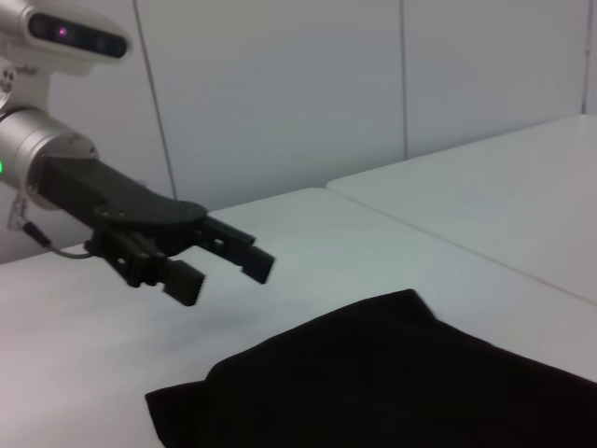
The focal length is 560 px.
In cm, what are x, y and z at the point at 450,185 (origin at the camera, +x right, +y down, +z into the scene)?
(20.3, -5.6, 78.7)

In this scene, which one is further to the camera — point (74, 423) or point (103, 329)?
point (103, 329)

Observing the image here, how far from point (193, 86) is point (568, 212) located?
1.659 feet

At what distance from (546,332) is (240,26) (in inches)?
22.19

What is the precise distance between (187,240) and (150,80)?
451 mm

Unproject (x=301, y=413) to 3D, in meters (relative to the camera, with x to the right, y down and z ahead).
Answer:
(-0.002, 0.124, 0.376)

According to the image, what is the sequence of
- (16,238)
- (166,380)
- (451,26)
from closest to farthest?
(166,380) → (16,238) → (451,26)

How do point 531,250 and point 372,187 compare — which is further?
point 372,187

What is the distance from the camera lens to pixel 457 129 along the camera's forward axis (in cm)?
97.2

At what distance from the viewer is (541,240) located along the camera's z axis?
23.25 inches

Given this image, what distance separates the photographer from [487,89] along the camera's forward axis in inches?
38.05

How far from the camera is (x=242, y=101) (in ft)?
2.669

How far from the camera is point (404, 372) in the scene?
0.408m

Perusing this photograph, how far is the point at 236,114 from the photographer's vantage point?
817 mm

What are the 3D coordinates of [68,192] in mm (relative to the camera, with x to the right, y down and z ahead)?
(-156, -22, 377)

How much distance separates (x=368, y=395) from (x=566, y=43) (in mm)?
844

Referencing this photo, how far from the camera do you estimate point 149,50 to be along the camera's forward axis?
74.9 cm

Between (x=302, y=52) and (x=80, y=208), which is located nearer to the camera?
(x=80, y=208)

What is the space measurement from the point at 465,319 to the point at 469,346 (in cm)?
4.3

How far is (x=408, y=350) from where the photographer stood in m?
0.432

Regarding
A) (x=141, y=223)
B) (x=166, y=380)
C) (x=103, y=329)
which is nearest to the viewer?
(x=141, y=223)

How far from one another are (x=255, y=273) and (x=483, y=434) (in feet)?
0.599

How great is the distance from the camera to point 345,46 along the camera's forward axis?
844 millimetres
